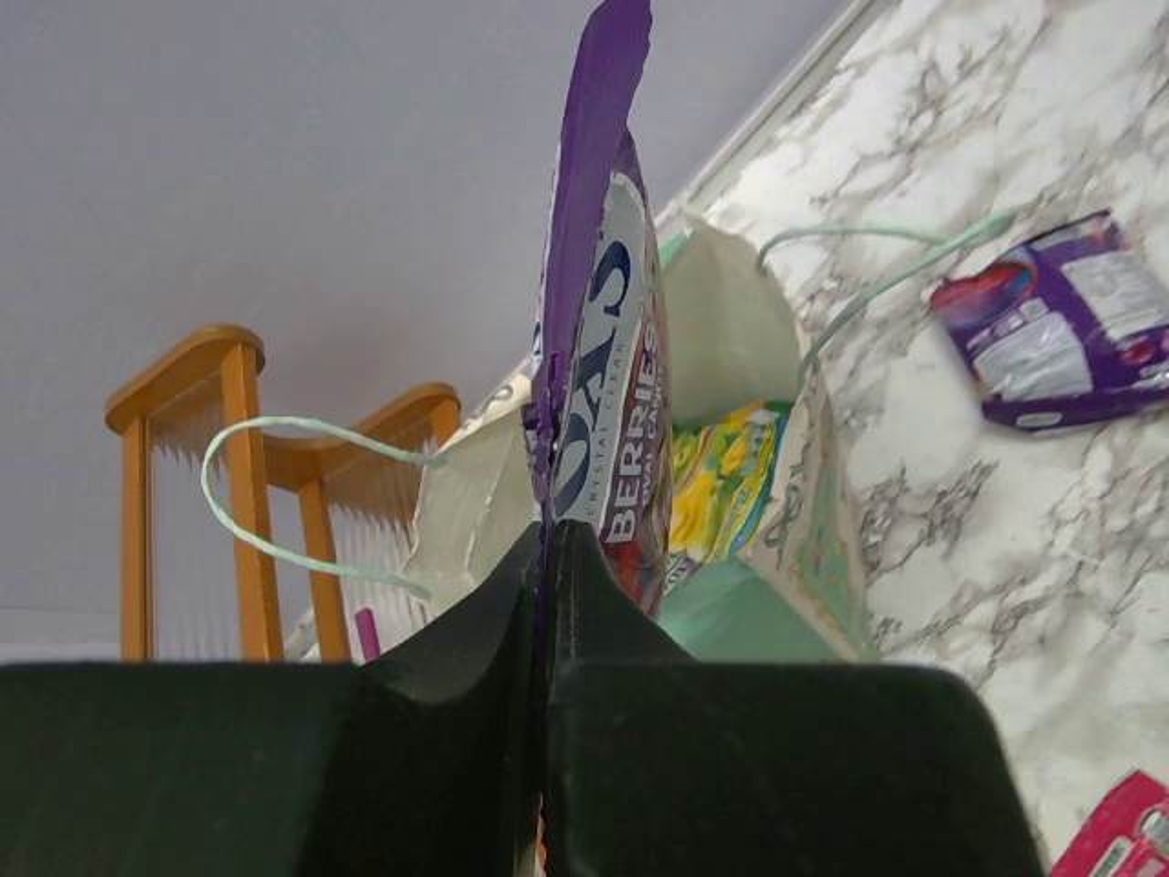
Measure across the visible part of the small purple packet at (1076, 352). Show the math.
True size ≈ 12.5 cm
Opposite edges: (1022, 245), (1109, 418)
Apparent size = sqrt((1109 - 1022)^2 + (418 - 245)^2) = 194 px
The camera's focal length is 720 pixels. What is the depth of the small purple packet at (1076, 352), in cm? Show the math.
Depth = focal length * true size / apparent size = 720 * 12.5 / 194 = 46.4 cm
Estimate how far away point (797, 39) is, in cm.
63.5
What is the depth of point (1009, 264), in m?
0.467
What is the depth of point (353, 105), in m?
0.448
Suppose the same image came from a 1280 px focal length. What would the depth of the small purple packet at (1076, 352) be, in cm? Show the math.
Depth = focal length * true size / apparent size = 1280 * 12.5 / 194 = 82.5 cm
